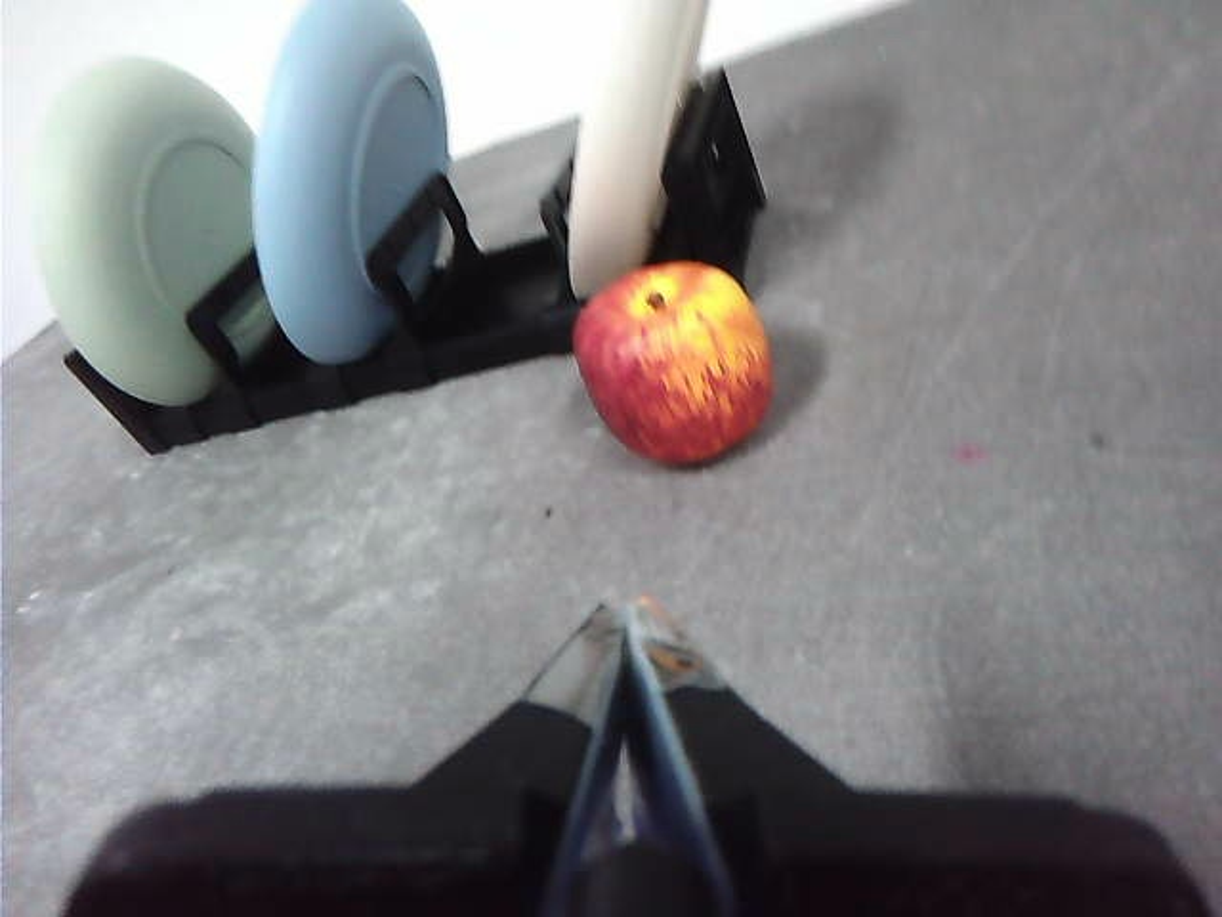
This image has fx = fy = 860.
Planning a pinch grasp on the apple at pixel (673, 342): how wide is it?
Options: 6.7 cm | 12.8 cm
6.7 cm
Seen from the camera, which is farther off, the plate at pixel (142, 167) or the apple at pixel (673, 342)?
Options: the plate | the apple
the plate
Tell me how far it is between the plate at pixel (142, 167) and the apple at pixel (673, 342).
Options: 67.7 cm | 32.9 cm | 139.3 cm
32.9 cm
